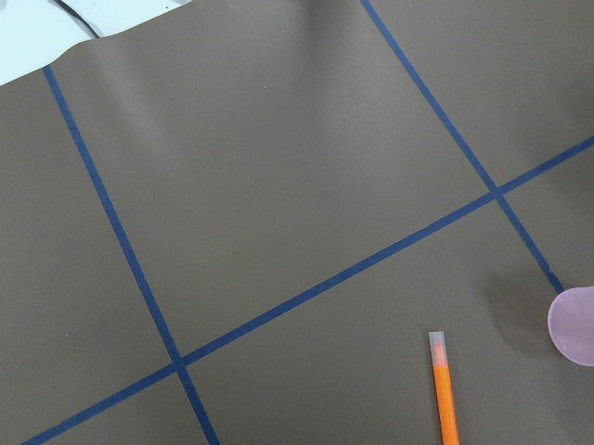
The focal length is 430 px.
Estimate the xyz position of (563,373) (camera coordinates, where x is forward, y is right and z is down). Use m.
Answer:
(0.454, 0.282, 0.158)

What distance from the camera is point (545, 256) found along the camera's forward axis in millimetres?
483

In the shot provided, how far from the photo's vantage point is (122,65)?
534mm

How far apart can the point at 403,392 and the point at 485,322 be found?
118 millimetres

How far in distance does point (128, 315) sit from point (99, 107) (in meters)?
0.254

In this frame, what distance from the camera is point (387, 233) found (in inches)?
19.20

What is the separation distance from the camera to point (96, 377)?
0.450m

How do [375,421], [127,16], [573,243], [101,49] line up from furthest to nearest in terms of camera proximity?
[127,16], [101,49], [573,243], [375,421]

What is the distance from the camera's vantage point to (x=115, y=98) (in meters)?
0.524

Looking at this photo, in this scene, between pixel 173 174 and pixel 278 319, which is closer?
pixel 278 319

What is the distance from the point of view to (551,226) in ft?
1.610

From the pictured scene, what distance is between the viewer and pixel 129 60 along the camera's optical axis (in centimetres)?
53.6

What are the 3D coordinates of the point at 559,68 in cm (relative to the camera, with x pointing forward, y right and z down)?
(53.8, 32.9, -19.6)

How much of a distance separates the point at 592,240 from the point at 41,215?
24.71 inches

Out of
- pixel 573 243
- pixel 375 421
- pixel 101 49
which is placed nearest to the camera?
pixel 375 421

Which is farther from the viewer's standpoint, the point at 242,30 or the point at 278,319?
the point at 242,30

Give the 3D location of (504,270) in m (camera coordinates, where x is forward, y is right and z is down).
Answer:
(0.479, 0.230, 0.051)

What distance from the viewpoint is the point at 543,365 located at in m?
0.456

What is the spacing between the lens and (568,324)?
44.7 cm

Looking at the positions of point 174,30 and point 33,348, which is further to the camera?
point 174,30

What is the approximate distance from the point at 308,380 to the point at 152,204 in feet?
0.856

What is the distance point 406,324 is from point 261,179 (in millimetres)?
230

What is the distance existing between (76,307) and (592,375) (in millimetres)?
557
